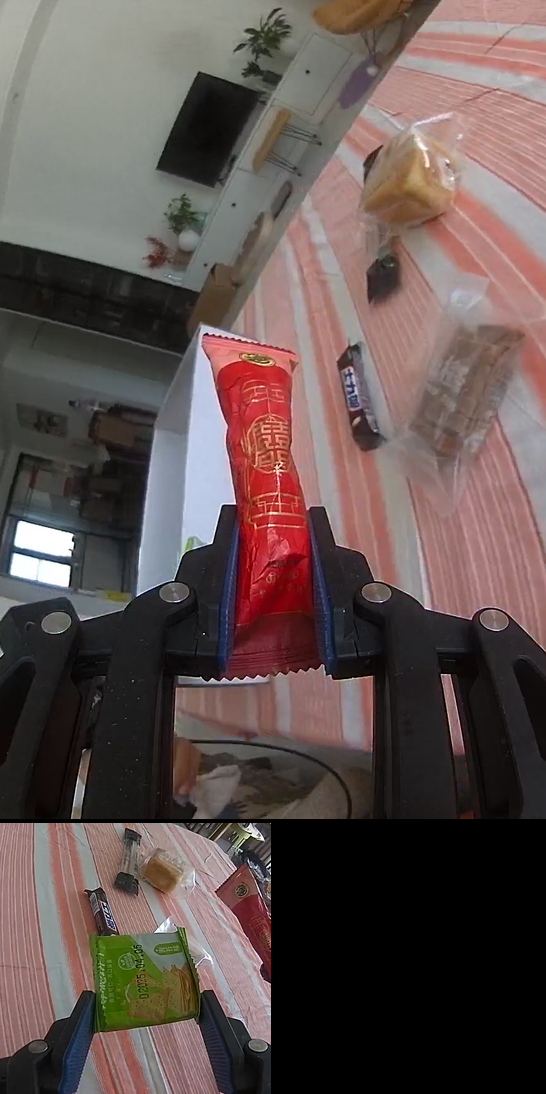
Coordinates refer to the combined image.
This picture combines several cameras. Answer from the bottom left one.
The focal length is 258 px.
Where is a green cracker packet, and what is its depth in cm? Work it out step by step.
Pixel: (144, 980)
Edges: (94, 983), (196, 974)
Size in pixels = √((196 − 94)² + (983 − 974)²) = 102 px
Real size ≈ 4.9 cm
Distance from the camera = focal length × real size ÷ size in pixels = 258 × 4.9 ÷ 102 = 12.4 cm
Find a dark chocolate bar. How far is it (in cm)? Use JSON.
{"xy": [104, 914], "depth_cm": 33.5}
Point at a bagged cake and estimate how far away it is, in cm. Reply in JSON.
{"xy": [161, 872], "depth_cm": 45.7}
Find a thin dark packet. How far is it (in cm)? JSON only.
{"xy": [127, 862], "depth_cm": 45.9}
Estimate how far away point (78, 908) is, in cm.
34.4
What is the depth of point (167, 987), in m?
0.119
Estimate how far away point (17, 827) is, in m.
0.370
